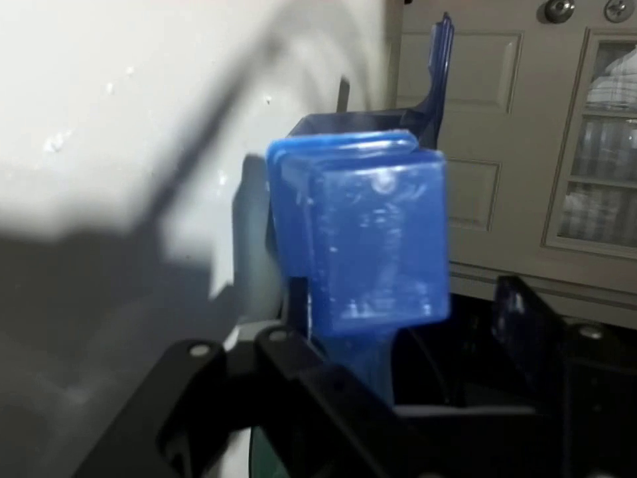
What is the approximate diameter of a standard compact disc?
About 12 centimetres
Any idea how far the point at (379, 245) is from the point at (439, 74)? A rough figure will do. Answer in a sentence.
It comes to 10 cm.
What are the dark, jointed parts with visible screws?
They appear to be parts of the gripper.
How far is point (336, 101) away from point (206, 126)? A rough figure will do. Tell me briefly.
Roughly 13 cm in a straight line.
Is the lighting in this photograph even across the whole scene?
No, the lighting is uneven, with a bright area and strong shadows on the left side.
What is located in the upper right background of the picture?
A door with a glass window
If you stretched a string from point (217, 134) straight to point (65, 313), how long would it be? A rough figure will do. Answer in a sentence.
It comes to 8 cm.
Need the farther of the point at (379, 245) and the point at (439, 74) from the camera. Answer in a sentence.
The point at (439, 74) is further away.
